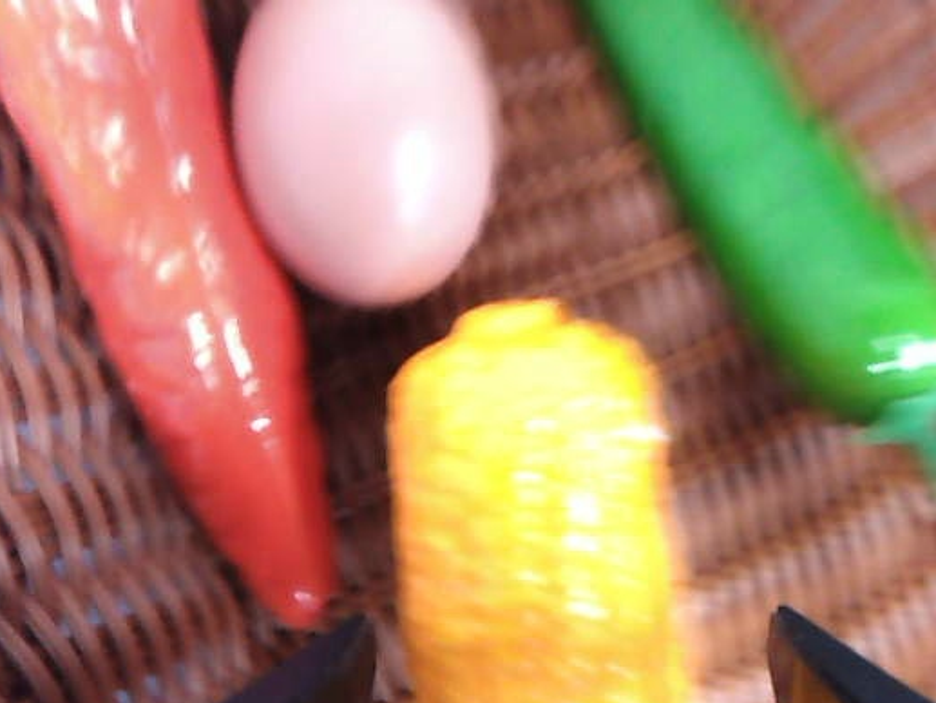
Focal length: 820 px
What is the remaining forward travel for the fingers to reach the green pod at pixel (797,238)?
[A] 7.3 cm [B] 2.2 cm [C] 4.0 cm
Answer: [C]
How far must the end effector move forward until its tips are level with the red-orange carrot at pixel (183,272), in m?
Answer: 0.027 m
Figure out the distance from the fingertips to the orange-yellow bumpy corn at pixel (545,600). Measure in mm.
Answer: 10 mm
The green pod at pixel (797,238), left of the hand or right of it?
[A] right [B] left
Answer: [A]
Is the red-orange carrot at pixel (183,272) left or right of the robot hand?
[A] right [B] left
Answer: [B]
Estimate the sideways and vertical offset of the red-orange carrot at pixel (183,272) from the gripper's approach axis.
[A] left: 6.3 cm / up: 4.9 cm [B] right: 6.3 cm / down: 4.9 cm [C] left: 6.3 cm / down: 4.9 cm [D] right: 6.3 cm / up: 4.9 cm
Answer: [A]
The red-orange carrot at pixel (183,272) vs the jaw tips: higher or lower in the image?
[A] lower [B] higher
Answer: [B]
